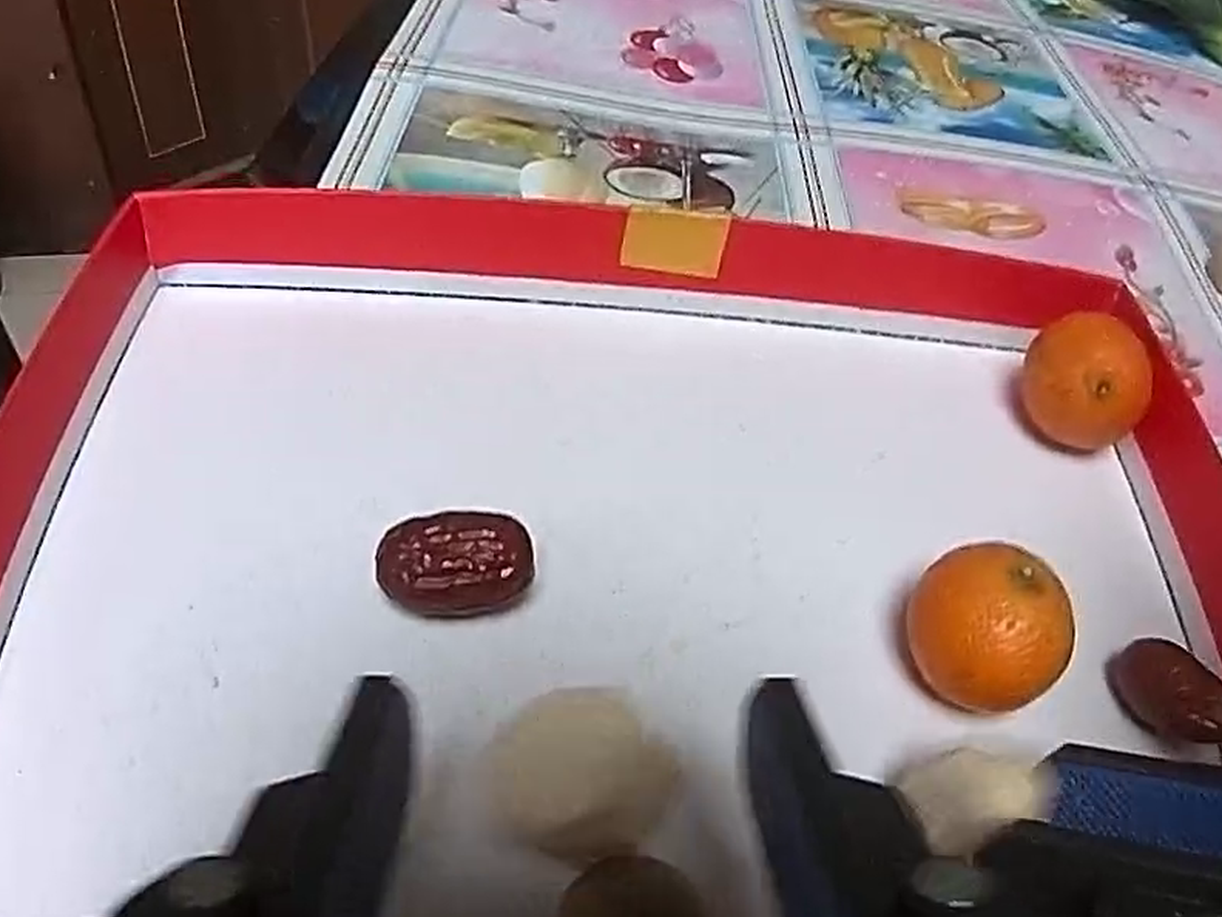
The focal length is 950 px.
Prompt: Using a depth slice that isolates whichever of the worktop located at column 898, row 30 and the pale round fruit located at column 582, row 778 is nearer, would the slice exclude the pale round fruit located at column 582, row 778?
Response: no

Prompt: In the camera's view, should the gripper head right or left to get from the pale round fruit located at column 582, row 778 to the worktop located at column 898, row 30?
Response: right

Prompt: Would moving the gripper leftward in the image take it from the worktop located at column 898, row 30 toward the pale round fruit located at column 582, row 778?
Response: yes

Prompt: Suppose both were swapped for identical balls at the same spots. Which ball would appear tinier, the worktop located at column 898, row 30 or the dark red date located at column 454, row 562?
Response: the worktop

